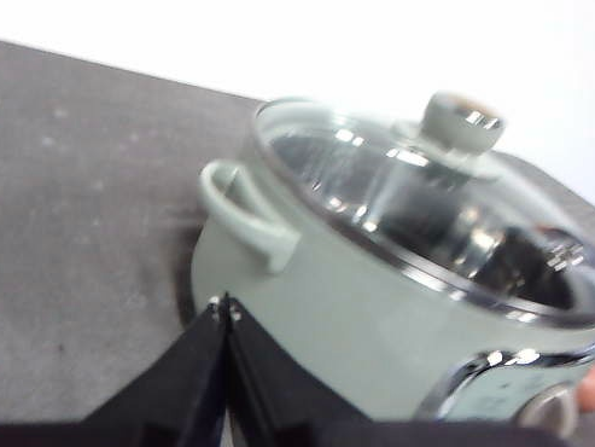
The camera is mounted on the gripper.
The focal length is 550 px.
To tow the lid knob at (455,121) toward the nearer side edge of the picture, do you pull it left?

no

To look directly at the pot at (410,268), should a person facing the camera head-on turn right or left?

left

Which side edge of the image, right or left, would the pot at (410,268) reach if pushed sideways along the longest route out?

left

